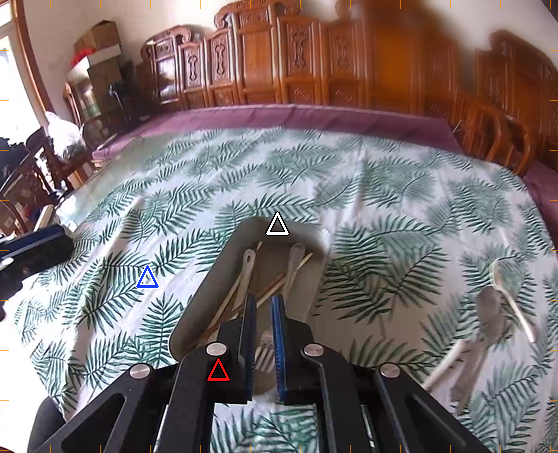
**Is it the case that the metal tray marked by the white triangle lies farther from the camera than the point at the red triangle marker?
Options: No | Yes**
Yes

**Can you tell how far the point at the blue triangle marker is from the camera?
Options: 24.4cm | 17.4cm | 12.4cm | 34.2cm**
34.2cm

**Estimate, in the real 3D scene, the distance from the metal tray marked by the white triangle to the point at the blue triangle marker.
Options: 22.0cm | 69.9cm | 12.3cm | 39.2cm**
22.0cm

